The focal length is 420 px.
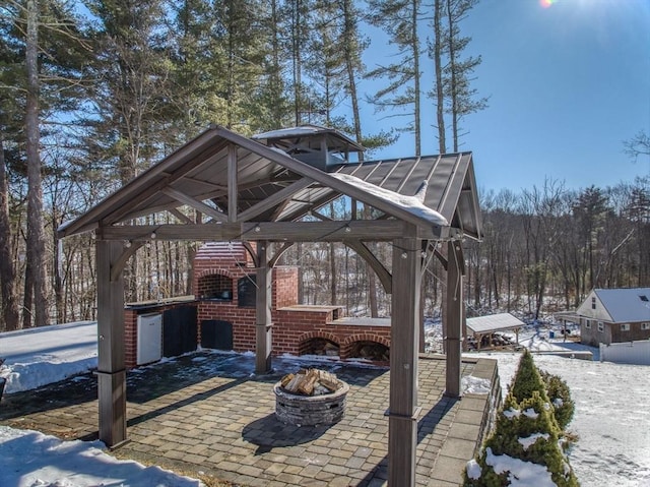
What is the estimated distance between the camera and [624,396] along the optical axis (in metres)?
9.18

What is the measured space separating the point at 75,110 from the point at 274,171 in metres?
9.38

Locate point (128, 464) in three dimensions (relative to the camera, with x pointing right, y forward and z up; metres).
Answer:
(-1.87, 3.97, -2.10)

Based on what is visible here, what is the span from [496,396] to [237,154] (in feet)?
18.5

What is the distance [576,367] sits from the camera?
12.3m

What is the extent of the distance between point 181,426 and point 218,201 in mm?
3642

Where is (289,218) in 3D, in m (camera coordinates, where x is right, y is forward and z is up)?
(-0.59, 7.01, 0.43)

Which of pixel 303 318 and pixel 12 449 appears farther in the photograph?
pixel 303 318

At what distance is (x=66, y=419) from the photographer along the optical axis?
517 centimetres

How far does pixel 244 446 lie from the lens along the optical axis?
449 centimetres

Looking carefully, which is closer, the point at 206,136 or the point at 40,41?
the point at 206,136

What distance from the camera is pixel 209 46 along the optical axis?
12961 mm

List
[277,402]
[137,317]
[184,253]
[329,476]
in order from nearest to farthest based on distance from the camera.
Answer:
[329,476], [277,402], [137,317], [184,253]

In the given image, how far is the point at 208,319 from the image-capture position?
8.95 m

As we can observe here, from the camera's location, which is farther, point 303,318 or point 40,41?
point 40,41

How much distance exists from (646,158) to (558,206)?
671 inches

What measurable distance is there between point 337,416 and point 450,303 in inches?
90.4

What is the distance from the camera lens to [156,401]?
589cm

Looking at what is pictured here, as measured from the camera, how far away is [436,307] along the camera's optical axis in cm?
2923

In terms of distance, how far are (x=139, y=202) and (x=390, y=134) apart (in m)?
10.3

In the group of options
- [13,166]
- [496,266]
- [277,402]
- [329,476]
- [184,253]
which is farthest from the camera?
[496,266]

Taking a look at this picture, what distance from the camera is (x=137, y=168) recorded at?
12320mm

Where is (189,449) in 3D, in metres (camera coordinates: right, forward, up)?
(-1.43, 4.39, -2.17)
